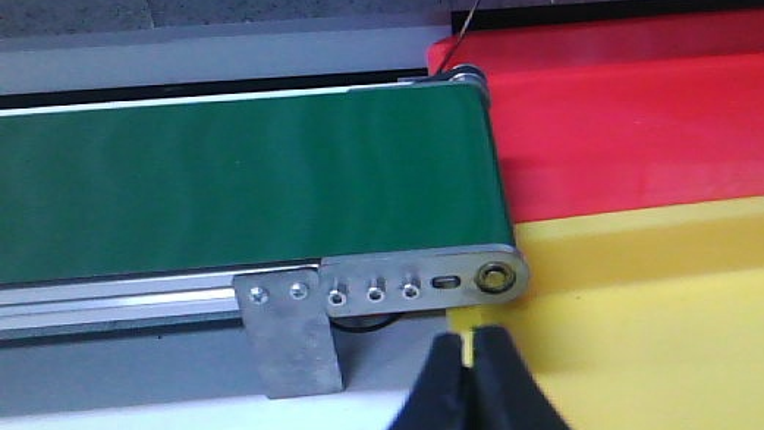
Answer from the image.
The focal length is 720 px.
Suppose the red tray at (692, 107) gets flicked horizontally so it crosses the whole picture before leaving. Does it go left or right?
Left

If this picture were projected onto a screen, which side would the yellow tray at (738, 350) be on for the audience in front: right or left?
Right

